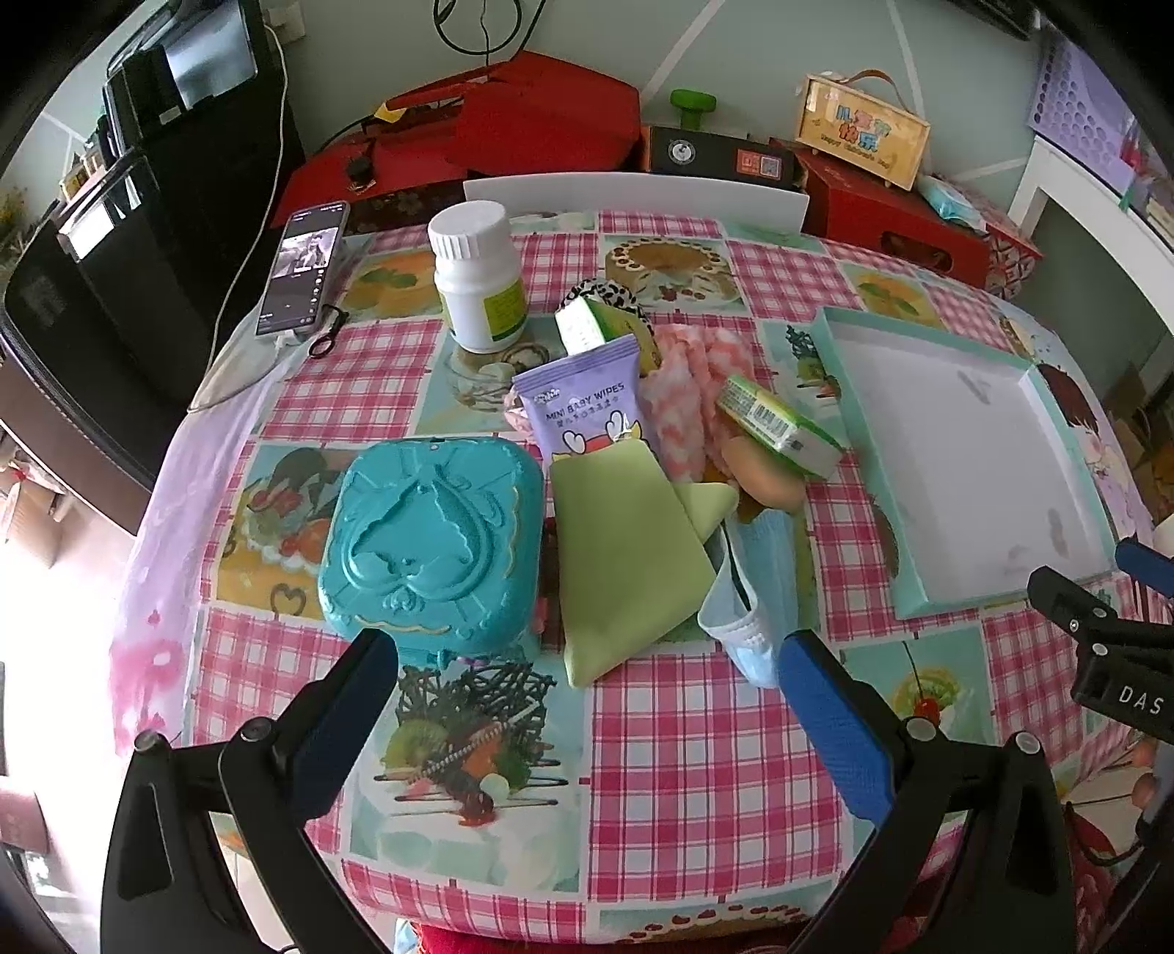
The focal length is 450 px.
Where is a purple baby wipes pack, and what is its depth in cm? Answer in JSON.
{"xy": [580, 402], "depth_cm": 20.4}
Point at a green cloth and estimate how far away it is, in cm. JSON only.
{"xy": [633, 564], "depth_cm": 18.4}
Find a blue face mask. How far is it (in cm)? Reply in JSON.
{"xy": [748, 610], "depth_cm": 15.6}
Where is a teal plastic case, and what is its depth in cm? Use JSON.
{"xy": [434, 541], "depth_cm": 14.1}
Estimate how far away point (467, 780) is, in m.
0.175
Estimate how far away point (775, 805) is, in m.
0.161
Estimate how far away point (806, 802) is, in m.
0.160
